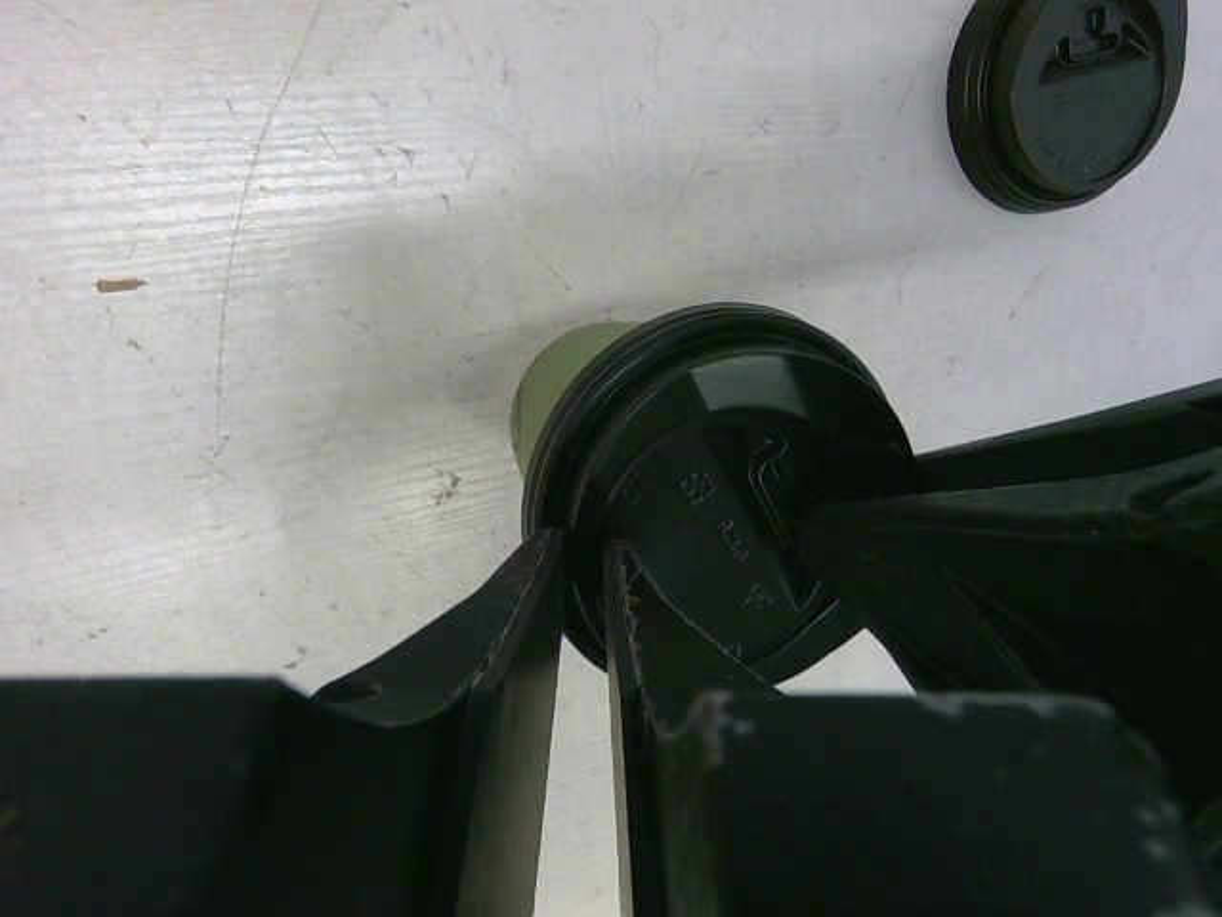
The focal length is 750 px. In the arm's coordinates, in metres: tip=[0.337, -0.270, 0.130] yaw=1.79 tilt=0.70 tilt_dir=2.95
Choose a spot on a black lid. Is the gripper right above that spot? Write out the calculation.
Black lid: at (1062, 86)
Where the gripper would land: (581, 552)
Error right in the picture ≈ 0.204 m
Error up in the picture ≈ 0.120 m
Picture right, in the arm's axes = (cos(yaw), sin(yaw)) = (cos(1.79), sin(1.79)) = (-0.217, 0.976)
Picture up, in the arm's axes = (-sin(yaw), cos(yaw)) = (-0.976, -0.217)
Move = error right * picture right + error up * picture up = 0.204 * (-0.217, 0.976) + 0.120 * (-0.976, -0.217) = (-0.161, 0.173) m
Goal = tip + move = (0.337, -0.270) + (-0.161, 0.173) = (0.176, -0.097) m
Distance to move = sqrt((-0.161)^2 + 0.173^2) = 0.236 m
Lined up (within 0.02 m)? 0.236 >= 0.02, so no
